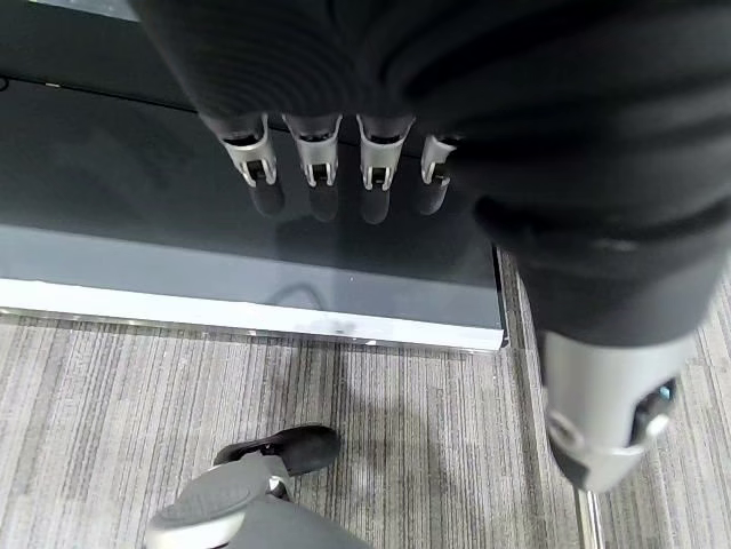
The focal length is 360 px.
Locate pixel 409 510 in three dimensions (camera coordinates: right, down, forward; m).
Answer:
(0.061, 0.349, 0.581)

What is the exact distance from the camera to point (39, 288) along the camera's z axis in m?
0.418

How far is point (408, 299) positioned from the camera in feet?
1.736

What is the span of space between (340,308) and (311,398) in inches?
7.76

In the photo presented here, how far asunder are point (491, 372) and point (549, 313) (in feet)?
2.243

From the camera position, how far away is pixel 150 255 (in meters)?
0.462

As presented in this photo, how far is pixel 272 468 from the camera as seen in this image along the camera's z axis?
33.3cm

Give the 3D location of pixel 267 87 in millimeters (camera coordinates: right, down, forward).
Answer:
(-23, -45, 77)

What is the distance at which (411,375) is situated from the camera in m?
0.658

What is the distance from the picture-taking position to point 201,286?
0.464 meters

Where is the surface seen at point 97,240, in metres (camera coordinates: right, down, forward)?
(-0.347, -0.070, 0.452)

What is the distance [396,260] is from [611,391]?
0.486m

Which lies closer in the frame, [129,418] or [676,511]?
[129,418]

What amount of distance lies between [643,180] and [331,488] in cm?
61.9

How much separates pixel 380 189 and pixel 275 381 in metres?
0.498

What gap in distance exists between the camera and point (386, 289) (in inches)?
20.69

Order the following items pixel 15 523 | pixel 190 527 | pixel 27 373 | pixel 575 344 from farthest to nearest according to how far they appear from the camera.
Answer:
pixel 27 373, pixel 15 523, pixel 190 527, pixel 575 344

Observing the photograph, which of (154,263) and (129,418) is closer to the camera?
(154,263)

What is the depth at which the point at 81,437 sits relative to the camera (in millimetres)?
510

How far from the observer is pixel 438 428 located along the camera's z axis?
63.6 centimetres

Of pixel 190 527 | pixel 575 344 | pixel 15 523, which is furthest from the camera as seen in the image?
pixel 15 523

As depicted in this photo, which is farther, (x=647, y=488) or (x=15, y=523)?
(x=647, y=488)

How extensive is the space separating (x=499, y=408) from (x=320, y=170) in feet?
2.084
